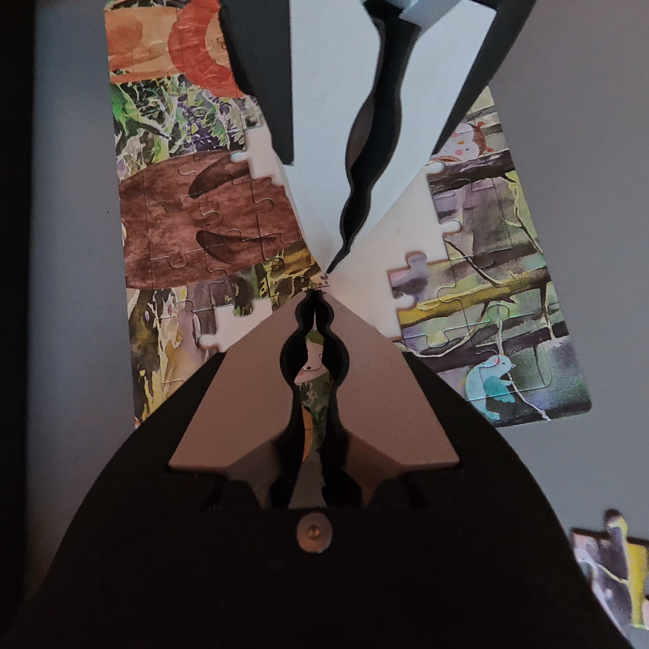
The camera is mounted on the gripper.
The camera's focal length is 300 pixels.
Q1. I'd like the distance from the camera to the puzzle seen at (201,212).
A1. 168 mm.

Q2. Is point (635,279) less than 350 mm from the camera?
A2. Yes.

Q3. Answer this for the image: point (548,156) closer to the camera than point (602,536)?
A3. No.

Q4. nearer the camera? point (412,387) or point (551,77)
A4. Point (412,387).

